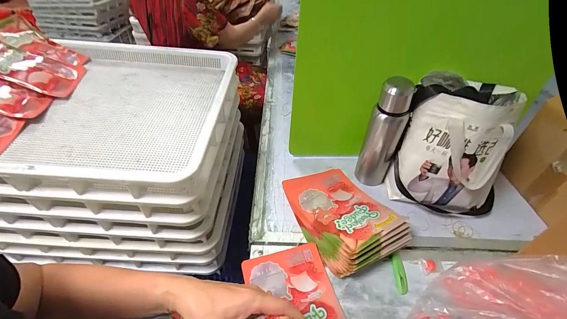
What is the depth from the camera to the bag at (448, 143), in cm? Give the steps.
Edge pixels: (474, 81), (432, 210)
Real size across the view ≈ 29.3 cm
Size in pixels = √((474 − 432)² + (210 − 81)²) = 136 px
Focal length ≈ 280 px
Distance from the camera = focal length × real size / size in pixels = 280 × 29.3 / 136 = 60.3 cm
